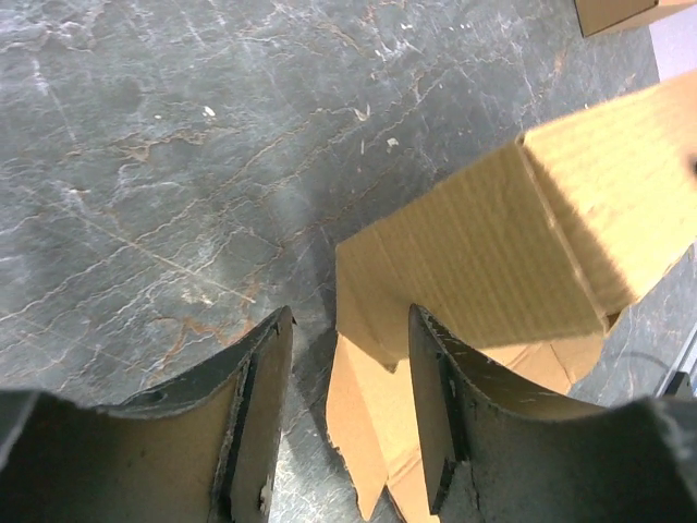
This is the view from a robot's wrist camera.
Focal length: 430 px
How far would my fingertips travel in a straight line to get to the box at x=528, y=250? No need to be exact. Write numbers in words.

seven centimetres

